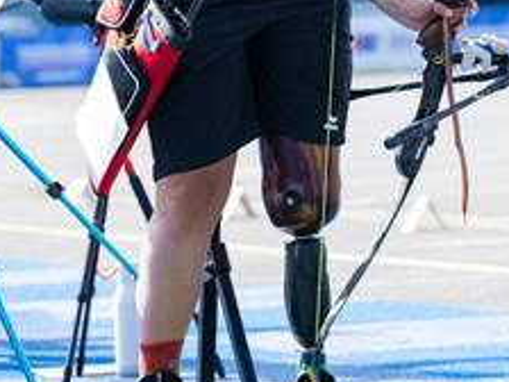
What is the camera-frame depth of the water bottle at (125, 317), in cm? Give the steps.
Opposite edges: (123, 270), (122, 377)
Physical size across the line of sight ≈ 31.1 cm
Size in pixels = √((123 − 122)² + (377 − 270)²) = 107 px
Focal length ≈ 2610 px
Distance from the camera = focal length × physical size / size in pixels = 2610 × 31.1 / 107 = 758.6 cm
